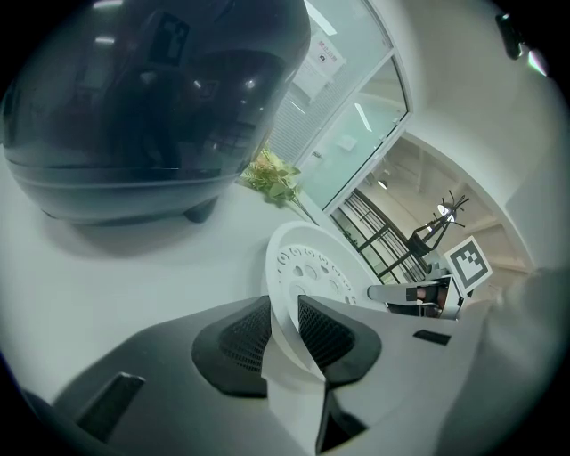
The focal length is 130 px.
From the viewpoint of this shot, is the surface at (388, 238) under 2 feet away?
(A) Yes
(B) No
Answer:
B
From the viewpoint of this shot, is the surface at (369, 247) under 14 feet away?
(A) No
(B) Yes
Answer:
B
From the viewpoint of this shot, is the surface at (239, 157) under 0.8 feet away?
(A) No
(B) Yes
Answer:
B
